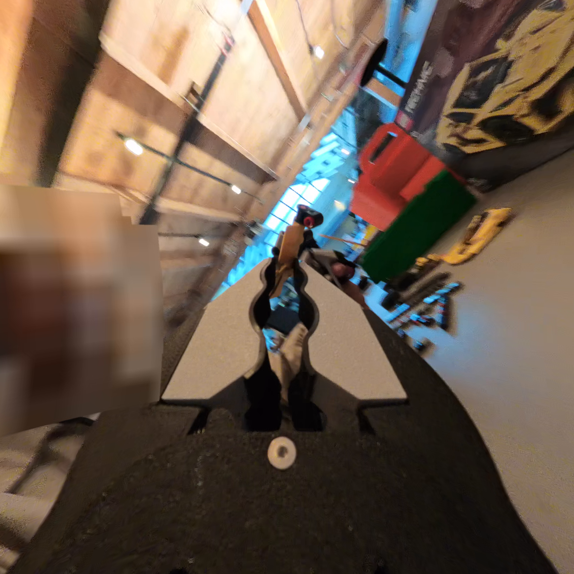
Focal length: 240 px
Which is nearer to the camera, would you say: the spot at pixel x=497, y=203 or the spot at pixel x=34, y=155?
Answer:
spot at pixel x=497, y=203
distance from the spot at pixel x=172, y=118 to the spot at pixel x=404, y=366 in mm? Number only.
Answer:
3668
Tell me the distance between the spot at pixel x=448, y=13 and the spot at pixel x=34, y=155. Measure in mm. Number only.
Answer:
2357
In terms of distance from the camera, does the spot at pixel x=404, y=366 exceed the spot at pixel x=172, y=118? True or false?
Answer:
false
